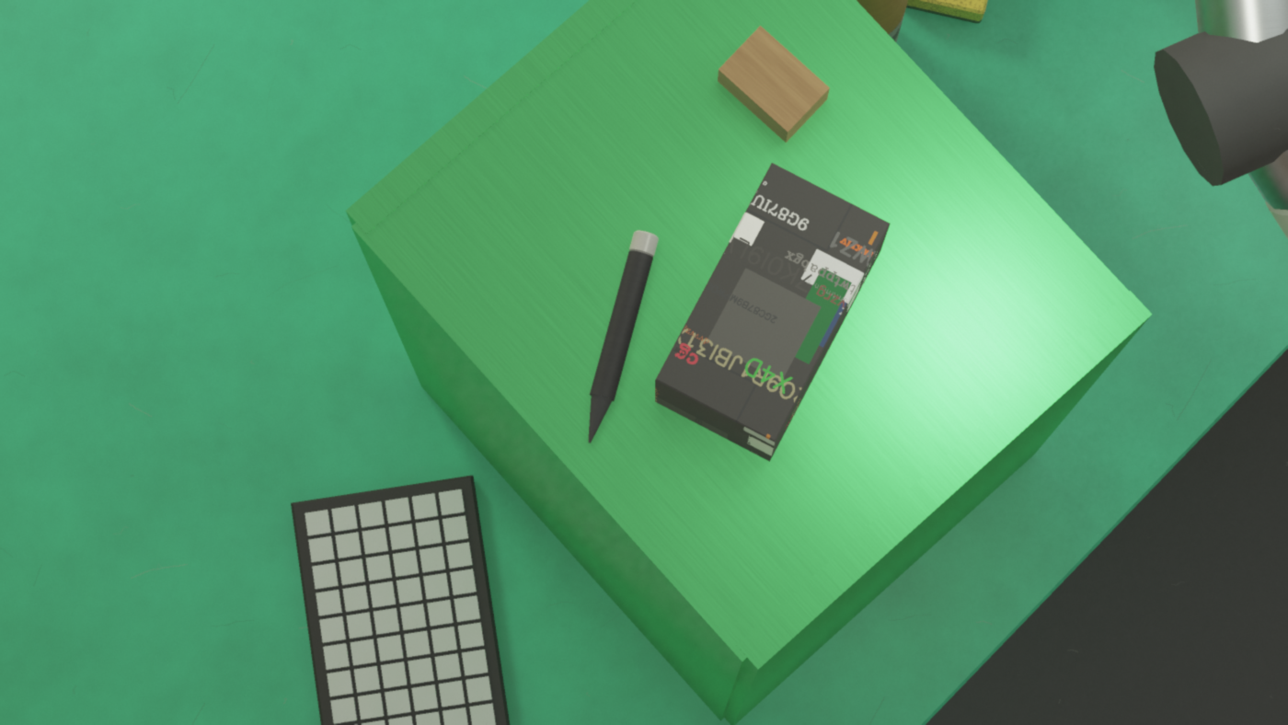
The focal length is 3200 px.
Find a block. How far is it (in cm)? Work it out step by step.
Position in the image: (773, 84)
Edges: (736, 51), (810, 117)
Apparent size = √((810 − 736)² + (117 − 51)²) = 99 px
Real size ≈ 5.4 cm
Distance from the camera = focal length × real size ÷ apparent size = 3200 × 5.4 ÷ 99 = 174.5 cm
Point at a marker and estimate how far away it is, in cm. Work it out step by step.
Position in the image: (621, 327)
Edges: (589, 443), (647, 231)
Apparent size = √((647 − 589)² + (443 − 231)²) = 220 px
Real size ≈ 11.9 cm
Distance from the camera = focal length × real size ÷ apparent size = 3200 × 11.9 ÷ 220 = 173.1 cm
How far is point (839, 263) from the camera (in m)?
1.667
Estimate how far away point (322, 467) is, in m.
2.271
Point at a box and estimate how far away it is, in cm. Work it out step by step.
Position in the image: (770, 312)
Edges: (708, 428), (832, 193)
Apparent size = √((832 − 708)² + (428 − 193)²) = 266 px
Real size ≈ 14.1 cm
Distance from the camera = focal length × real size ÷ apparent size = 3200 × 14.1 ÷ 266 = 169.6 cm
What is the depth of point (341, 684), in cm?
222.8
